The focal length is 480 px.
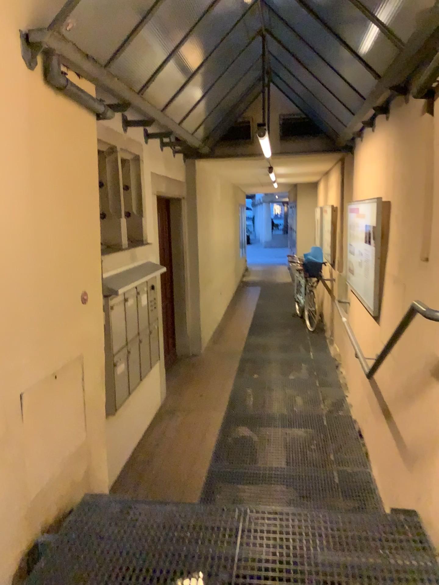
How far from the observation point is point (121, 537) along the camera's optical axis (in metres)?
2.13

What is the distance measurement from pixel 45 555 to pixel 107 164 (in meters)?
2.82

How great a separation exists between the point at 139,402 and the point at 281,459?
1.26 metres

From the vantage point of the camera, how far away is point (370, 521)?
2.21 meters

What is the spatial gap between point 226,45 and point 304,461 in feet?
10.6

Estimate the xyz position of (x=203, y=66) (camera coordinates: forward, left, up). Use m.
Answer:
(3.75, 0.12, 1.70)

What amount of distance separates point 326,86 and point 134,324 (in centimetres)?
247

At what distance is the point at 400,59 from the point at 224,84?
2.35 meters

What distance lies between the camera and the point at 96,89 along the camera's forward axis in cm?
266

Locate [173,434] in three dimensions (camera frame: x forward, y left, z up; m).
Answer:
(4.20, 0.39, -1.29)

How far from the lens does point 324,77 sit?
12.6 feet

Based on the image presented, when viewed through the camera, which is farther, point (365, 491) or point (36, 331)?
point (365, 491)

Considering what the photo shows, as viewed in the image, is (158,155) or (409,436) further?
(158,155)

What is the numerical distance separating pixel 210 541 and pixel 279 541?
301 millimetres

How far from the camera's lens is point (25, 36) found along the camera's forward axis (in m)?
2.00

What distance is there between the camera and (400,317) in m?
2.84

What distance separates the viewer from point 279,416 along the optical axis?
455 cm

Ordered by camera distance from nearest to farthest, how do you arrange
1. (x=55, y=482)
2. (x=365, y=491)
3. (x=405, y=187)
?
(x=55, y=482)
(x=405, y=187)
(x=365, y=491)

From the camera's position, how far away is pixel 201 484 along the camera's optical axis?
11.3ft

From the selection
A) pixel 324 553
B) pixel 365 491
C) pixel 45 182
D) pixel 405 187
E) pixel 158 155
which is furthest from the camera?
pixel 158 155

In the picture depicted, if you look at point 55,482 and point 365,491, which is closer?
point 55,482

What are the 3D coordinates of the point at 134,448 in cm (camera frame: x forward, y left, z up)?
(396, 68, -132)

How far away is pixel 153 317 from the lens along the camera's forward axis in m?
4.47
